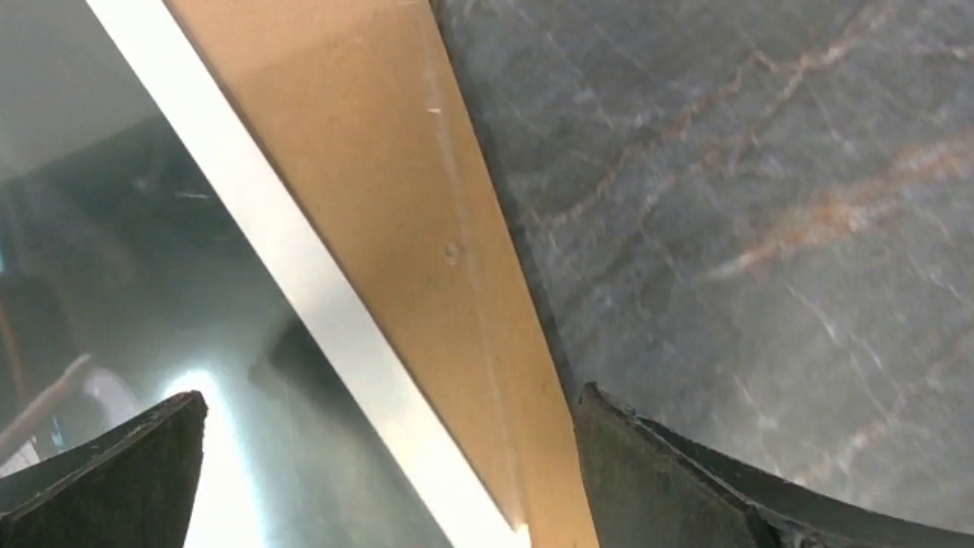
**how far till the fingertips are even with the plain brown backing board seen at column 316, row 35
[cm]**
6.7cm

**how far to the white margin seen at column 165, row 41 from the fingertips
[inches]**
4.1in

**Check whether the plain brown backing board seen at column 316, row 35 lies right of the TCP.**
No

